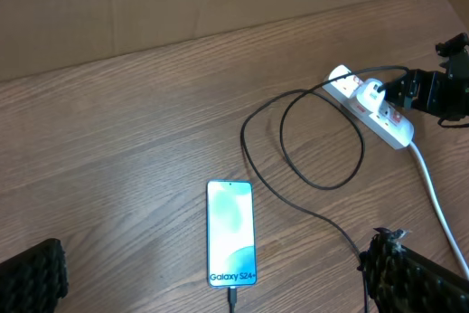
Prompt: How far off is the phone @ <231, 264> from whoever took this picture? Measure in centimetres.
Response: 44.3

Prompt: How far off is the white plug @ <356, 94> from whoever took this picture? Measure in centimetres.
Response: 54.5

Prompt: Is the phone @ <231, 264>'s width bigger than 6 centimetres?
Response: yes

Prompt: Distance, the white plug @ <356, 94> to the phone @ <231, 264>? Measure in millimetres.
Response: 380

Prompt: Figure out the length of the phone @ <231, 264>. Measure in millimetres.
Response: 156

